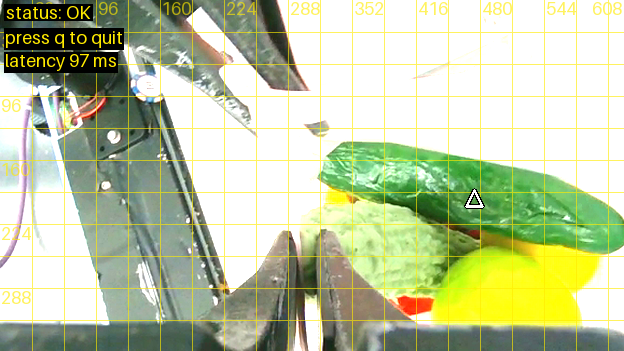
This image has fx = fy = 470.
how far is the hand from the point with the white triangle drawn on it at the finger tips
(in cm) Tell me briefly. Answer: It measures 6.6 cm.
